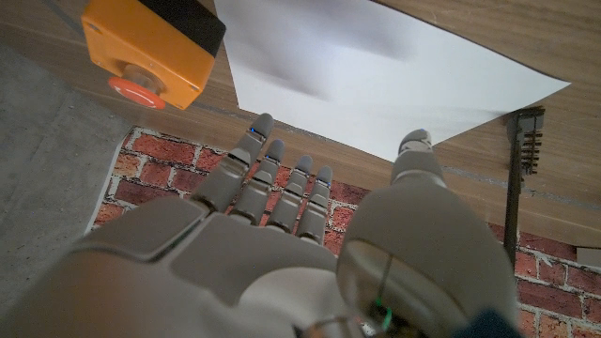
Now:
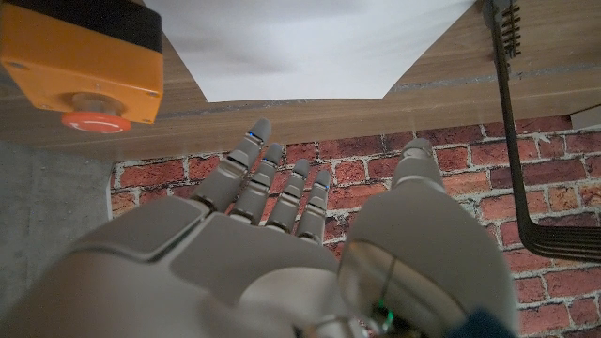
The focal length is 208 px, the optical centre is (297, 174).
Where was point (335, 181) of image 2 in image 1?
[330, 222]
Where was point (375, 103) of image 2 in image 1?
[387, 165]
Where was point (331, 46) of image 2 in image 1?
[363, 103]
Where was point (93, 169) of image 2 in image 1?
[114, 124]
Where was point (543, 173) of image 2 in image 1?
[538, 295]
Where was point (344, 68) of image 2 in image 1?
[369, 124]
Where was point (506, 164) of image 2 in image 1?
hidden
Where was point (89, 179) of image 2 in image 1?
[106, 132]
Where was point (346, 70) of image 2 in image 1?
[370, 128]
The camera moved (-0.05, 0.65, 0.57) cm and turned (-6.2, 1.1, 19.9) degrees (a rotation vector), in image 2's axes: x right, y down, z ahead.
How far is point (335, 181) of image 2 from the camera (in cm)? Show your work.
Same point in image 1: (330, 222)
Lens distortion: small
Corrected for the turn = (330, 222) rotated by (6.2, -1.1, -19.9) degrees = (336, 186)
Parallax in y = 186 − 181 = 5 px, too small to triangulate
Estimated depth ≈ 58.1 cm
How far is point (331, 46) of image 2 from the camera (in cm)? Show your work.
Same point in image 1: (363, 103)
Lens distortion: small, but non-square pixels can throw off triangulation
Estimated depth ≈ 22.7 cm
